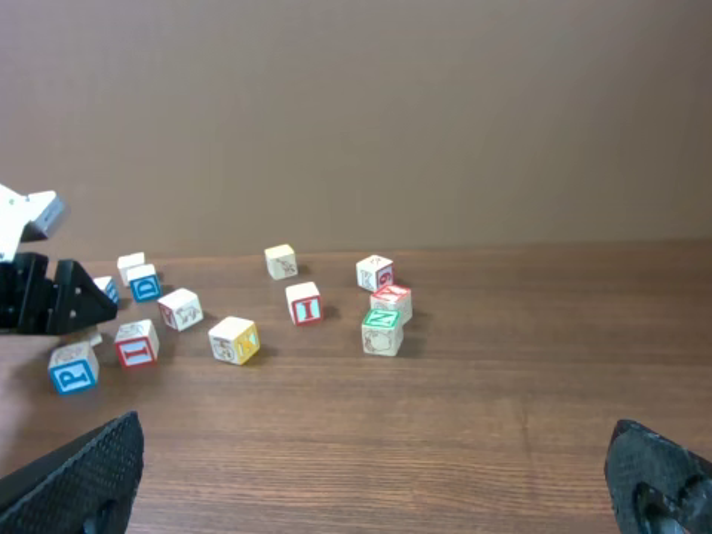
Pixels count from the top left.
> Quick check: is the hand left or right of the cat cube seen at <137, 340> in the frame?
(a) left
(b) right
b
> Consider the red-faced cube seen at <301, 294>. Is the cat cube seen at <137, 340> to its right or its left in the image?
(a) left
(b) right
a
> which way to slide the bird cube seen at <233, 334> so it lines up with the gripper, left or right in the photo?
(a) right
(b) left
a
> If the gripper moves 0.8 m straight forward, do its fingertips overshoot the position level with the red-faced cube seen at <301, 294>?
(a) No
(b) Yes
b
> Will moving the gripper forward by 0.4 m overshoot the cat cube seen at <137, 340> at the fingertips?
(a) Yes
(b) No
a
